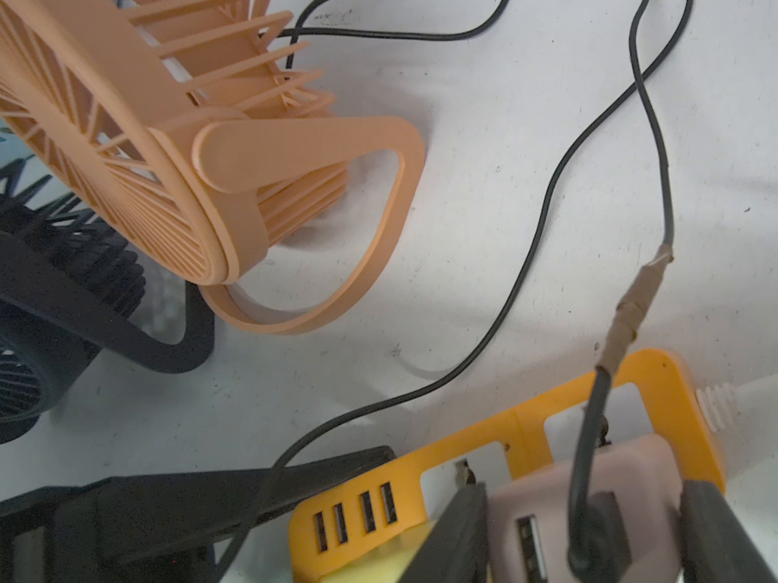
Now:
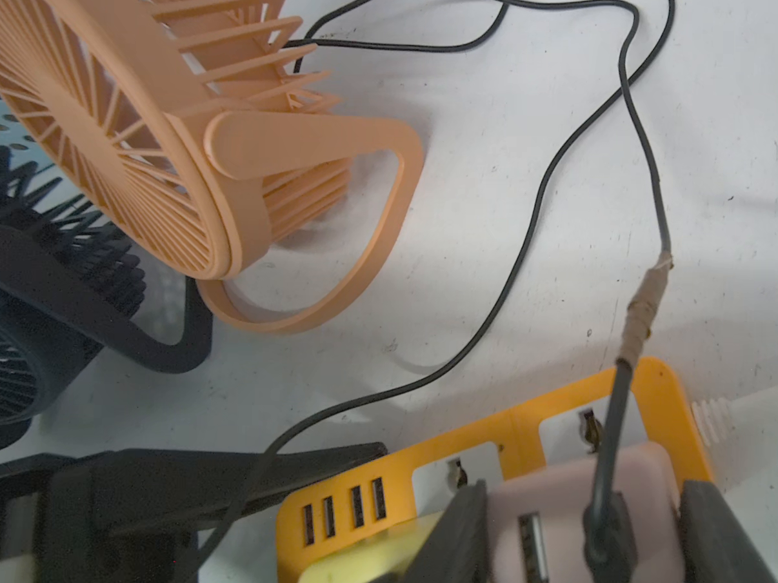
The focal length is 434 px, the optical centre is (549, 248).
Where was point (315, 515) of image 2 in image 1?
[327, 522]
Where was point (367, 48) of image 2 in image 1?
[363, 36]
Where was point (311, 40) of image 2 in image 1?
[303, 29]
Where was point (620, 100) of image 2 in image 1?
[634, 97]
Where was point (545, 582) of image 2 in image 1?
moved
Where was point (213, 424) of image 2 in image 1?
[218, 422]
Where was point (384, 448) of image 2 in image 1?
[391, 452]
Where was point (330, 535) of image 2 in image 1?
[343, 541]
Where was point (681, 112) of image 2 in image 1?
[697, 113]
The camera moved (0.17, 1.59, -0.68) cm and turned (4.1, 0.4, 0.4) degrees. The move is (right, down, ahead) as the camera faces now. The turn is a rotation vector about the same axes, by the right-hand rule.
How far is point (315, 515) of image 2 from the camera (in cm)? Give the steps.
Match in image 1: (327, 522)
Lens distortion: small, but non-square pixels can throw off triangulation
Depth by eye ≈ 15.6 cm
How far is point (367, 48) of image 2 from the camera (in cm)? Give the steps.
Match in image 1: (363, 36)
Lens distortion: small, but non-square pixels can throw off triangulation
Depth by eye ≈ 25.2 cm
